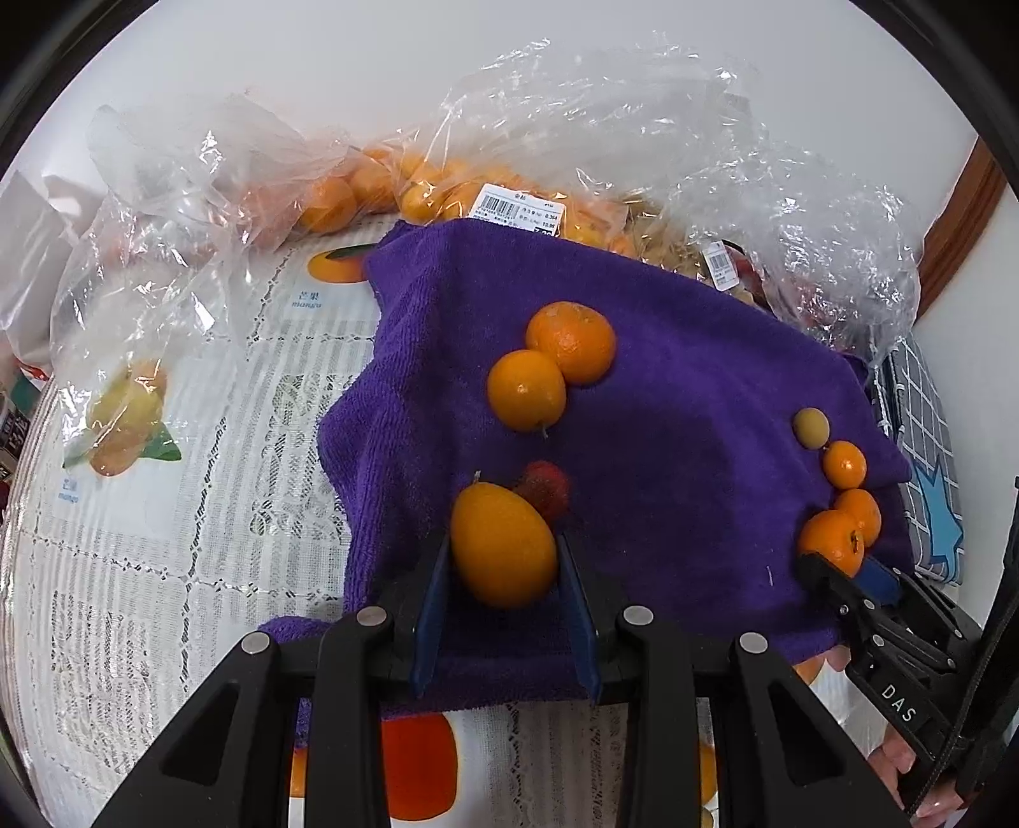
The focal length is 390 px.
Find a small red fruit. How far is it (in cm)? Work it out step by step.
Pixel: (544, 486)
Opposite edges: (525, 469), (567, 508)
Size in the image = sqrt((567 - 525)^2 + (508 - 469)^2) = 57 px
True size: about 2.0 cm
Depth = focal length * true size / size in the image = 390 * 2.0 / 57 = 13.7 cm
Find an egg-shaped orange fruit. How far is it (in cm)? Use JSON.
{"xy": [504, 551], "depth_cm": 10.6}
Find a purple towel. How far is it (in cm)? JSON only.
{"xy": [688, 459], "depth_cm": 17.8}
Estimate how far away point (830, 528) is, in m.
0.144
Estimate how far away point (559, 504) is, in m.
0.134
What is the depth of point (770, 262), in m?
0.240
